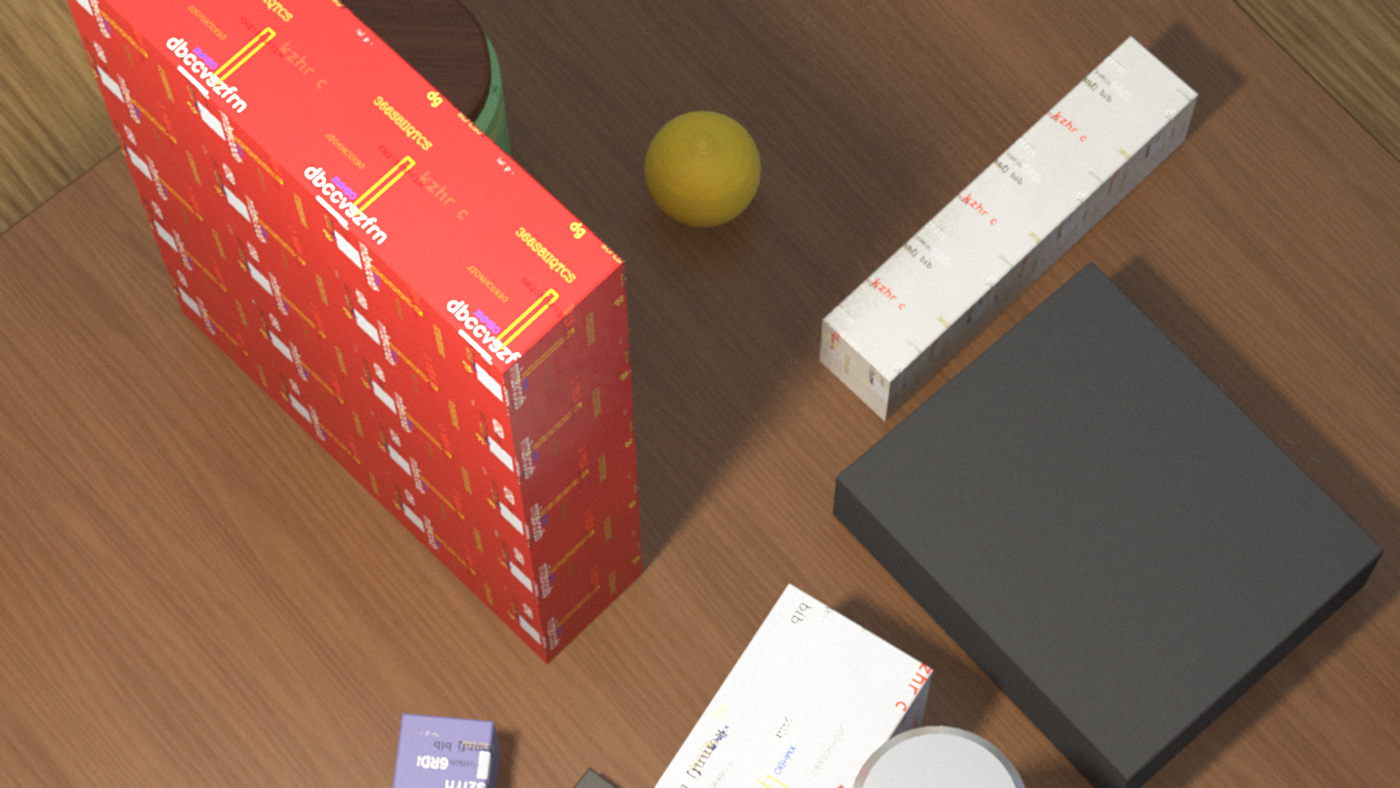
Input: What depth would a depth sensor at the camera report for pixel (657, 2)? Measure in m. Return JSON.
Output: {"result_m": 1.50}
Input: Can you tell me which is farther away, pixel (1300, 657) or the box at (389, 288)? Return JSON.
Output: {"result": "pixel (1300, 657)"}
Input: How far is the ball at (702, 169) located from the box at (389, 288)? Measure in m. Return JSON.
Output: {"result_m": 0.31}
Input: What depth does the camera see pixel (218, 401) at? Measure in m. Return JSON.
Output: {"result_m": 1.44}
